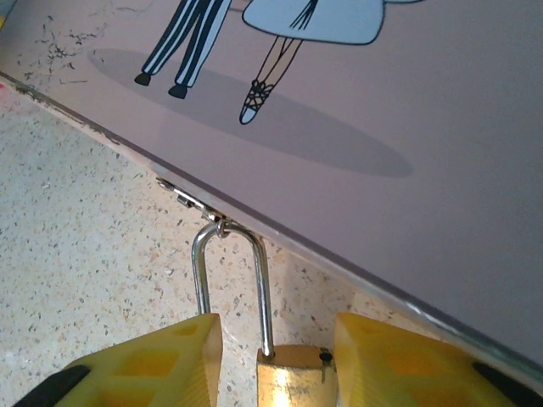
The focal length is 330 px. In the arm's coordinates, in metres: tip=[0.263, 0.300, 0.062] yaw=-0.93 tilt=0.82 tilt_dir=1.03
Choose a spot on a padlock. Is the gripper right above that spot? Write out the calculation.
Padlock: pixel (297, 376)
Going straight down, the gripper lands at: (325, 321)
Offset right in the image ≈ -0.003 m
Offset up in the image ≈ -0.017 m
Image right, in the arm's axes = (cos(yaw), sin(yaw)) = (cos(-0.93), sin(-0.93)) = (0.598, -0.802)
Image up, in the arm's axes = (-sin(yaw), cos(yaw)) = (0.802, 0.598)
Move = offset right × image right + offset up × image up = -0.003 × (0.598, -0.802) + (-0.017) × (0.802, 0.598) = (-0.015, -0.008) m
New position = tip + move = (0.263, 0.300) + (-0.015, -0.008) = (0.248, 0.292) m
Length of the move = √((-0.015)² + (-0.008)²) = 0.017 m
Lined up (within 0.02 m)? 0.017 < 0.02, so yes
